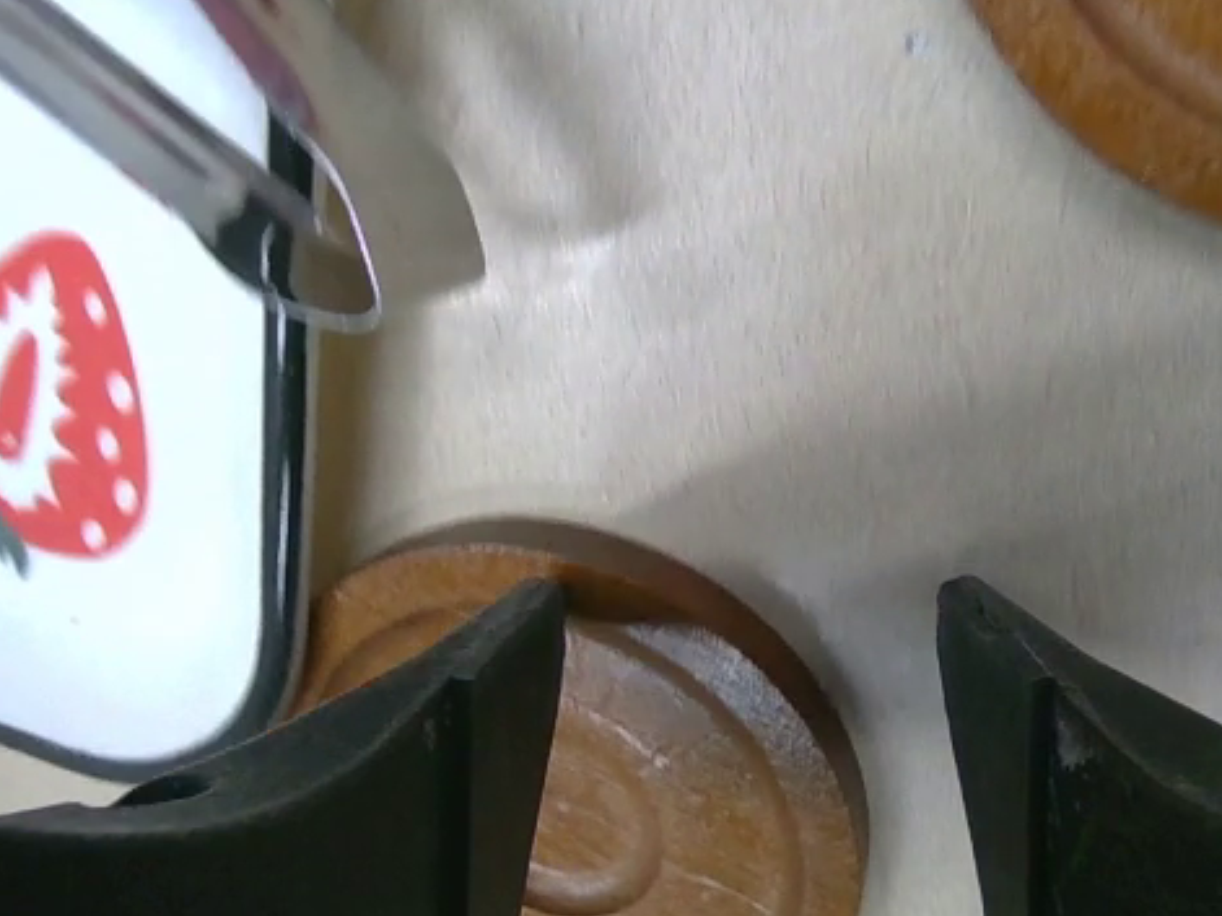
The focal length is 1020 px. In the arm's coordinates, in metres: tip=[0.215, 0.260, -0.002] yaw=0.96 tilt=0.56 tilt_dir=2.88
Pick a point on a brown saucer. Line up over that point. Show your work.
Brown saucer: pixel (701, 831)
Going straight down, the gripper lands at: (753, 601)
Gap right in the image ≈ -0.007 m
Gap up in the image ≈ -0.035 m
Image right, in the arm's axes = (cos(yaw), sin(yaw)) = (cos(0.96), sin(0.96)) = (0.574, 0.819)
Image up, in the arm's axes = (-sin(yaw), cos(yaw)) = (-0.819, 0.574)
Move = gap right * image right + gap up * image up = -0.007 * (0.574, 0.819) + (-0.035) * (-0.819, 0.574) = (0.025, -0.026) m
Target = tip + move = (0.215, 0.260) + (0.025, -0.026) = (0.240, 0.234) m
Length of the move = sqrt(0.025^2 + (-0.026)^2) = 0.036 m
Lined up before the move (within 0.02 m)? 0.036 >= 0.02, so no
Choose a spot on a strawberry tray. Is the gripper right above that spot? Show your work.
Strawberry tray: pixel (112, 400)
Going straight down, the gripper lands at: (753, 601)
Gap right in the image ≈ -0.090 m
Gap up in the image ≈ 0.030 m
Image right, in the arm's axes = (cos(yaw), sin(yaw)) = (cos(0.96), sin(0.96)) = (0.574, 0.819)
Image up, in the arm's axes = (-sin(yaw), cos(yaw)) = (-0.819, 0.574)
Move = gap right * image right + gap up * image up = -0.090 * (0.574, 0.819) + 0.030 * (-0.819, 0.574) = (-0.076, -0.056) m
Target = tip + move = (0.215, 0.260) + (-0.076, -0.056) = (0.139, 0.204) m
Length of the move = sqrt((-0.076)^2 + (-0.056)^2) = 0.094 m
Lined up (within 0.02 m)? 0.094 >= 0.02, so no
